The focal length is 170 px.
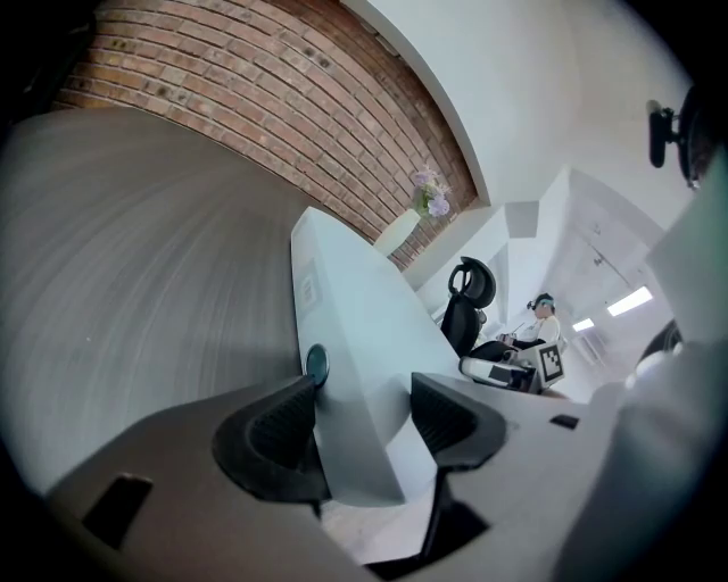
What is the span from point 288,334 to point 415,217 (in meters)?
0.521

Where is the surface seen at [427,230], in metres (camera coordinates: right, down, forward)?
(0.397, -0.377, 1.005)

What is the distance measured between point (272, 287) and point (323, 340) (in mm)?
101

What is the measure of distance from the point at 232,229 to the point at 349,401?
0.235m

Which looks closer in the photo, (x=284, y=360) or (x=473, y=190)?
(x=284, y=360)

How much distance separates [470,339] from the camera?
463mm

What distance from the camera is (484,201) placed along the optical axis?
0.877 metres

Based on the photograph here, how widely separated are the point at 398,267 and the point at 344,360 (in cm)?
109.8

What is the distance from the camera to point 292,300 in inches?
7.02

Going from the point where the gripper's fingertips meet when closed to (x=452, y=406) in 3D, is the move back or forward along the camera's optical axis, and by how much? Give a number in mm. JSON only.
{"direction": "back", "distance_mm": 52}

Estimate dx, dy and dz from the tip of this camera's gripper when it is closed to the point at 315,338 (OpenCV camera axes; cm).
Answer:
(-4.0, -2.1, 0.2)

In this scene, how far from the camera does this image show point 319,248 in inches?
5.51

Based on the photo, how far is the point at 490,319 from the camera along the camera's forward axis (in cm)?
326.2

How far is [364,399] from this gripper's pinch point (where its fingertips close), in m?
0.030

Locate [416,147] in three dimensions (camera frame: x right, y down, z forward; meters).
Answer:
(0.244, -0.658, 0.633)

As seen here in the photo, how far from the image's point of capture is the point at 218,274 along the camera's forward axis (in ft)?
0.425

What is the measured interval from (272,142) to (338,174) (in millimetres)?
284

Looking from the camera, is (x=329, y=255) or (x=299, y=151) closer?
(x=329, y=255)

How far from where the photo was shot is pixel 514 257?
1356 mm

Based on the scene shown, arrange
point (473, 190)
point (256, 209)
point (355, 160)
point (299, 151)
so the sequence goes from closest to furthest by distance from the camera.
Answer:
point (256, 209)
point (299, 151)
point (355, 160)
point (473, 190)

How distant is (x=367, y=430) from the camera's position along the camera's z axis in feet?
0.237

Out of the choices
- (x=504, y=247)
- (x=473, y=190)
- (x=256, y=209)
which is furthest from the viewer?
(x=504, y=247)

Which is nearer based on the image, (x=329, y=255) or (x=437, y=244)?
(x=329, y=255)

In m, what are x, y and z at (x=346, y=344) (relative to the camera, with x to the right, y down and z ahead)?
(-0.010, 0.033, 0.100)

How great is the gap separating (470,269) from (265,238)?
67.6cm

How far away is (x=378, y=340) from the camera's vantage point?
11.5 centimetres

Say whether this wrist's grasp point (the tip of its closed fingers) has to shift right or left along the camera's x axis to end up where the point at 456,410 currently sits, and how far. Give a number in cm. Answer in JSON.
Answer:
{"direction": "right", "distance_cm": 2.9}
